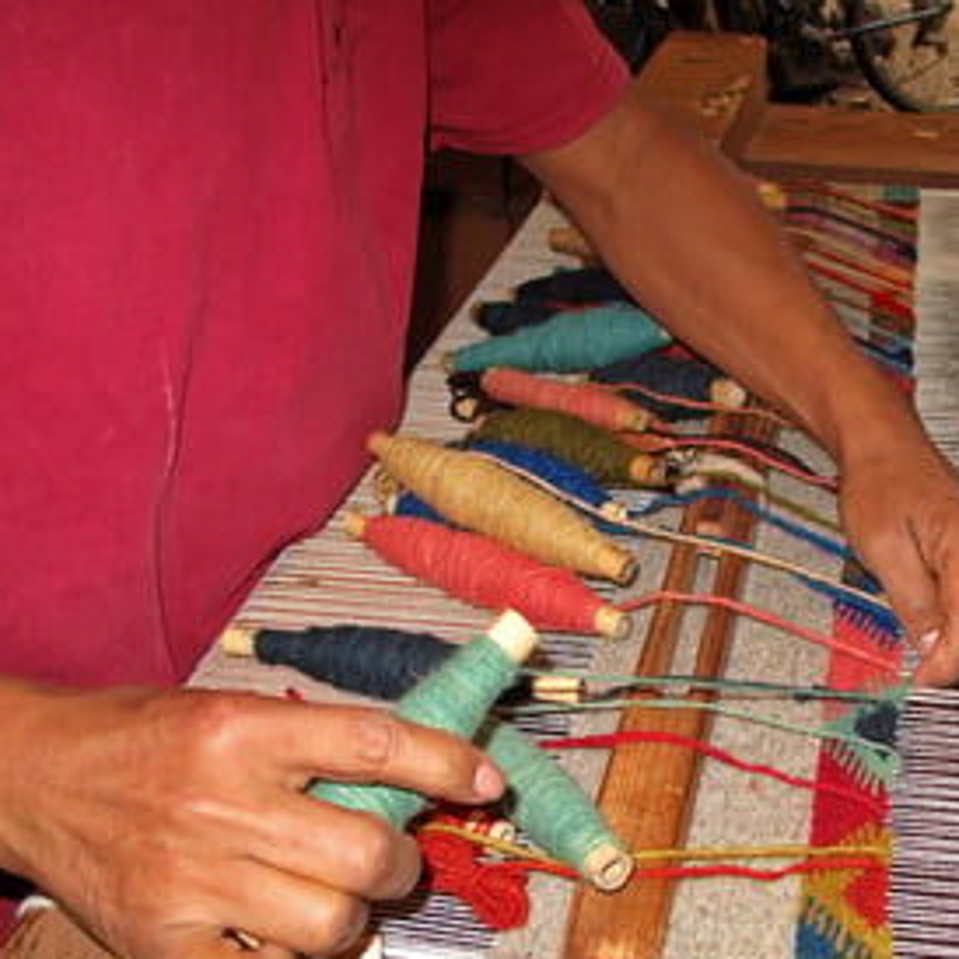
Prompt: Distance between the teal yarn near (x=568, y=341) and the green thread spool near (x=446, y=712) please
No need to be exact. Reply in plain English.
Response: I'd say 0.62 m.

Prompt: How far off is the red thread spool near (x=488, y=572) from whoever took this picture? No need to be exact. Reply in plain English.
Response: It's about 1.16 m away.

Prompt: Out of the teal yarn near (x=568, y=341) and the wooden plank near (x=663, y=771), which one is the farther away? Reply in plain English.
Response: The teal yarn is further away.

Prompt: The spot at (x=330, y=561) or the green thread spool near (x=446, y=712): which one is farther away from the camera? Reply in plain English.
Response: The spot at (x=330, y=561) is farther.

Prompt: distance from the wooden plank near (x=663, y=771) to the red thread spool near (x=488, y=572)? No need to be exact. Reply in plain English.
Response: Estimated: 0.21 m.

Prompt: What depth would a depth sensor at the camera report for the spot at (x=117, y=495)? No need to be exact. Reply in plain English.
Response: 1.11 m or so.

